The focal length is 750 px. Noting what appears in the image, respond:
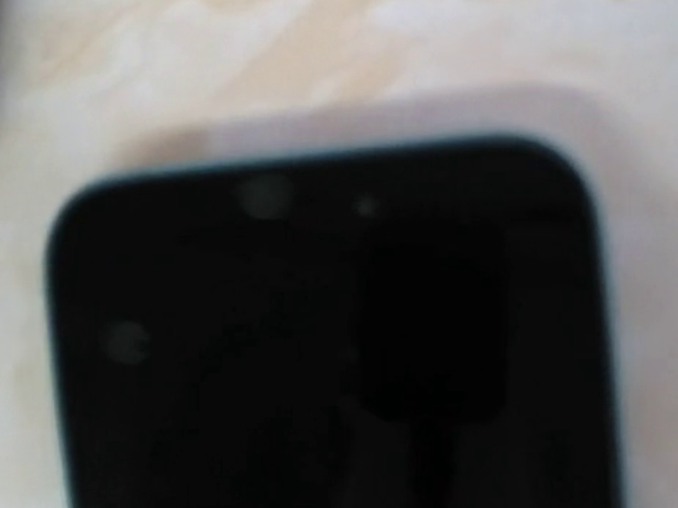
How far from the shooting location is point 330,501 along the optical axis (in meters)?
0.092

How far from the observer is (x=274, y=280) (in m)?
0.096

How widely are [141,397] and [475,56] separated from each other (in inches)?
2.52

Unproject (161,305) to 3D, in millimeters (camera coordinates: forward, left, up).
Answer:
(98, 24, -7)

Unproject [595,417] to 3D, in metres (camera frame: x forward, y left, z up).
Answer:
(0.091, -0.033, -0.021)

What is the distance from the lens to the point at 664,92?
0.313ft

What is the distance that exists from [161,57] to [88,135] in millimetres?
15

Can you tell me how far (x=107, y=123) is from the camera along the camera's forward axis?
102 millimetres

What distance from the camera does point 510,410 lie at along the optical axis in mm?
91

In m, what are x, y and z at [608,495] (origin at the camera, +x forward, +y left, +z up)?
(0.091, -0.035, -0.031)

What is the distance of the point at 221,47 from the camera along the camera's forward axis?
101 mm

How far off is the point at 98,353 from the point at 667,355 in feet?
0.251

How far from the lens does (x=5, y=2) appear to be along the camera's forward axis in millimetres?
104

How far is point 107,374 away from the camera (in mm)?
98

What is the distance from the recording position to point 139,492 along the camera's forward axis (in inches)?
3.81

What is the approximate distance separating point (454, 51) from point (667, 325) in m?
0.047

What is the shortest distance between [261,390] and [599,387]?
0.144ft
